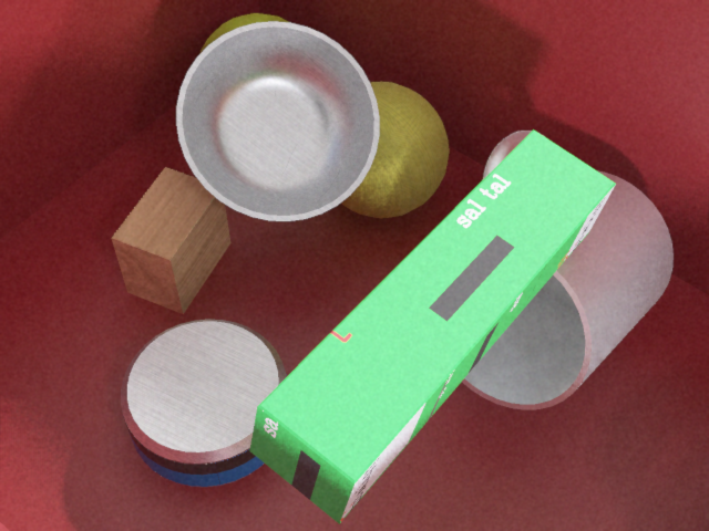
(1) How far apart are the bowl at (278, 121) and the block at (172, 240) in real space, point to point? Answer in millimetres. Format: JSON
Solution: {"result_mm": 90}
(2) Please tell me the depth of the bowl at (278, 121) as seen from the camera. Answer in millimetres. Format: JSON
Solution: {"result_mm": 590}
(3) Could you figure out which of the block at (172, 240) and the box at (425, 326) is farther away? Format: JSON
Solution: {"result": "block"}
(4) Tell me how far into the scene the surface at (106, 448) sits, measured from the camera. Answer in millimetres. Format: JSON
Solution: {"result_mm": 553}
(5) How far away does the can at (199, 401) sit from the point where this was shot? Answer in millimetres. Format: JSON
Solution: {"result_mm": 530}
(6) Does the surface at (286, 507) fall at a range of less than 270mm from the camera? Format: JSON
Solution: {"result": false}
